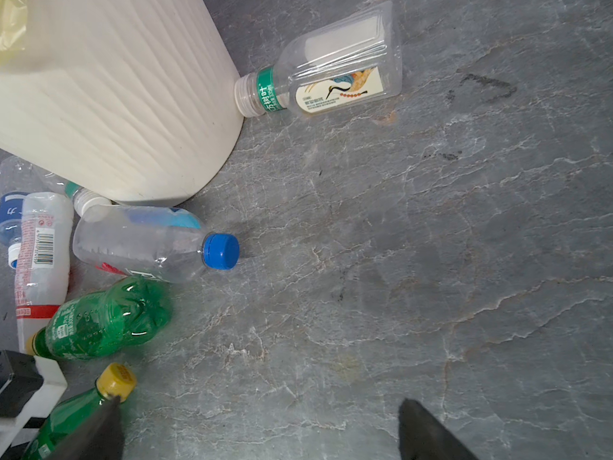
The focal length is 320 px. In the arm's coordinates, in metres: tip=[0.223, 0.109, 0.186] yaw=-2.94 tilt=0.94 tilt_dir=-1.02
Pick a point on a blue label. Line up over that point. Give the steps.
Blue label: pixel (141, 215)
Where the gripper would land: (352, 393)
Offset right in the image ≈ -0.167 m
Offset up in the image ≈ 0.143 m
Image right, in the arm's axes = (cos(yaw), sin(yaw)) = (cos(-2.94), sin(-2.94)) = (-0.980, -0.200)
Image up, in the arm's axes = (-sin(yaw), cos(yaw)) = (0.200, -0.980)
Move = offset right * image right + offset up * image up = -0.167 * (-0.980, -0.200) + 0.143 * (0.200, -0.980) = (0.192, -0.107) m
Goal = tip + move = (0.223, 0.109) + (0.192, -0.107) = (0.415, 0.002) m
Distance to move = sqrt(0.192^2 + (-0.107)^2) = 0.220 m
Lined up to begin with (within 0.02 m)? 0.220 >= 0.02, so no
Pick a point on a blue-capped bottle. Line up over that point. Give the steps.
Blue-capped bottle: pixel (154, 243)
Where the gripper would land: (352, 393)
Offset right in the image ≈ -0.148 m
Offset up in the image ≈ 0.115 m
Image right, in the arm's axes = (cos(yaw), sin(yaw)) = (cos(-2.94), sin(-2.94)) = (-0.980, -0.200)
Image up, in the arm's axes = (-sin(yaw), cos(yaw)) = (0.200, -0.980)
Move = offset right * image right + offset up * image up = -0.148 * (-0.980, -0.200) + 0.115 * (0.200, -0.980) = (0.168, -0.083) m
Goal = tip + move = (0.223, 0.109) + (0.168, -0.083) = (0.391, 0.026) m
Distance to move = sqrt(0.168^2 + (-0.083)^2) = 0.187 m
Lined up to begin with (within 0.02 m)? 0.187 >= 0.02, so no
